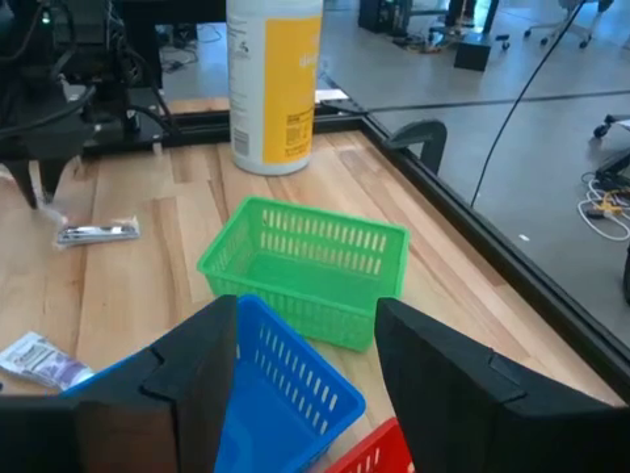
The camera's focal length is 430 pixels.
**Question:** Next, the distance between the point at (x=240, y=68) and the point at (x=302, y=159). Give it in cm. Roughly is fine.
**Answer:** 14 centimetres

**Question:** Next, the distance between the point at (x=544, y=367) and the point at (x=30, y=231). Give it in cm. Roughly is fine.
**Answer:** 49 centimetres

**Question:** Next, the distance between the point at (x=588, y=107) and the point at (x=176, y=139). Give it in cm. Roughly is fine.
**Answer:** 351 centimetres

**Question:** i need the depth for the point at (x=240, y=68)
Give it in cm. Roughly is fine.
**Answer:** 47 centimetres

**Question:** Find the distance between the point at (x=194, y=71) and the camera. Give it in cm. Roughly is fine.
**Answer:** 330 centimetres

